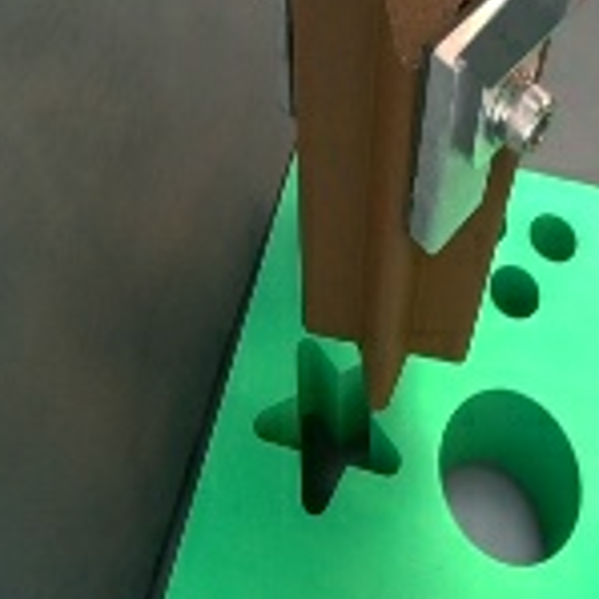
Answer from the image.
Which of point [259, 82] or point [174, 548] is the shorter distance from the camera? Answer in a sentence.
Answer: Of the two, point [259, 82] and point [174, 548], the one nearest the camera is point [174, 548].
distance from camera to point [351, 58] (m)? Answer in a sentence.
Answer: By my estimate, point [351, 58] is 0.135 metres from the camera.
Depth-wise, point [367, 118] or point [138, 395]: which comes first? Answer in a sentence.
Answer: Of point [367, 118] and point [138, 395], the shallower in depth is point [367, 118].
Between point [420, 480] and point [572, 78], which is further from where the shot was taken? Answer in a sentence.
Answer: Between point [572, 78] and point [420, 480], the greater distance from the camera belongs to point [572, 78].
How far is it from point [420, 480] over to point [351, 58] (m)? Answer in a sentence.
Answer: Point [420, 480] and point [351, 58] sit about 0.137 metres from each other.
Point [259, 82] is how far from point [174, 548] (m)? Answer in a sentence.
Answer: The distance from point [174, 548] to point [259, 82] is 0.194 metres.
